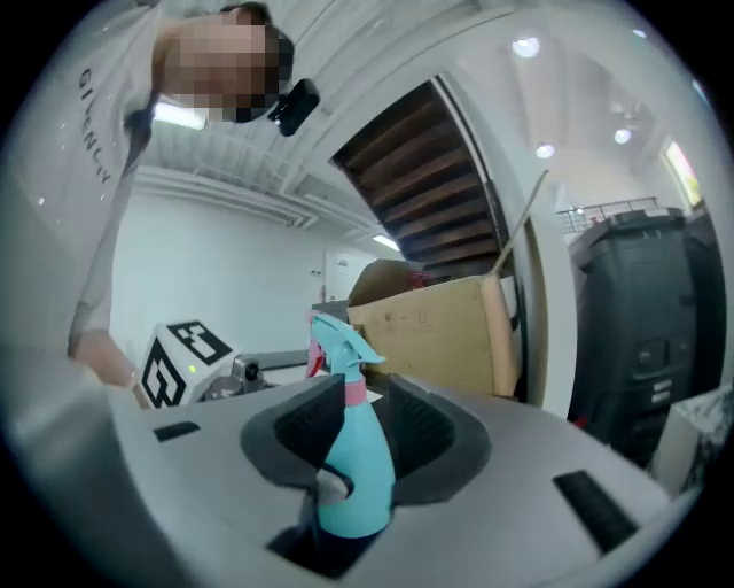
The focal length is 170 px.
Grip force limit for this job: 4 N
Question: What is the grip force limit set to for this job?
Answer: The grip force limit is set to 4 N.

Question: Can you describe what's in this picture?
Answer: A gripper holds a teal spray bottle with a pink collar in a bright white room, with a person at the left, a cardboard box behind and dark bins at the right.

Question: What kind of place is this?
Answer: A bright, white-walled indoor workspace

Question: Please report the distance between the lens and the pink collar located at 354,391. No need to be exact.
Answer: 0.13 m

